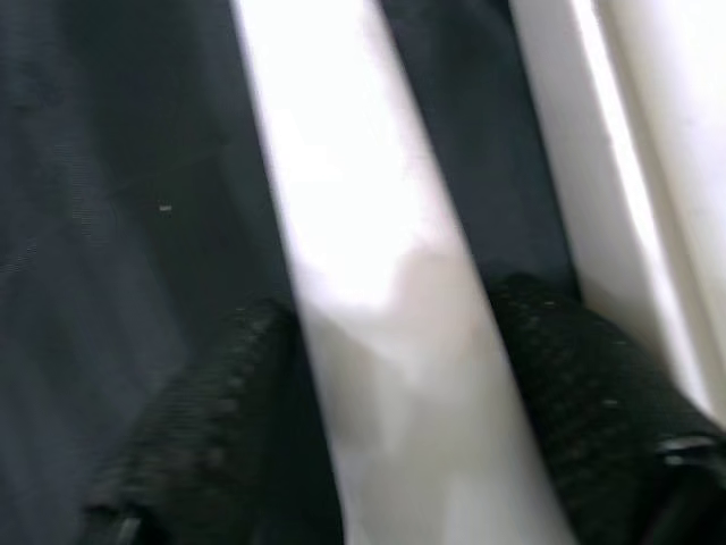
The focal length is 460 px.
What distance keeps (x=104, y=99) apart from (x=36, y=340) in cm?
6.8

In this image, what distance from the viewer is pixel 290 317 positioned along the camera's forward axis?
93 mm

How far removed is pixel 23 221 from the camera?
0.12 m

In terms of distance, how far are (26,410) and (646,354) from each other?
137mm

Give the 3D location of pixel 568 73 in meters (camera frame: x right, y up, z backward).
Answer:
(0.035, 0.034, -0.079)

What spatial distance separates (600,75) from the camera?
2.82 inches

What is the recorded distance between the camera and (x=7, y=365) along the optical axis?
116 millimetres

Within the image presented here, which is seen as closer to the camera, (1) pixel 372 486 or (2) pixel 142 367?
(1) pixel 372 486

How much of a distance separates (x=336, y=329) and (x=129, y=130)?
8.6 cm

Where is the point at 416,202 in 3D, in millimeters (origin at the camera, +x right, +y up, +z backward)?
(10, 13, -91)

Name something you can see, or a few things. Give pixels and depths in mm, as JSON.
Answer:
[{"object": "loose white tapered leg", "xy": [353, 227], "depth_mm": 90}]

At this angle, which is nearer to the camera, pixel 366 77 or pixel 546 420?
pixel 546 420

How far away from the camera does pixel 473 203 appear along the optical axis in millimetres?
104

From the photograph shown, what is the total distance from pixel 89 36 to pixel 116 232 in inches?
2.33

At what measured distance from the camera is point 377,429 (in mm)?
80

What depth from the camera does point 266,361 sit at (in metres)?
0.08

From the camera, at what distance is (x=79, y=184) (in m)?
0.12
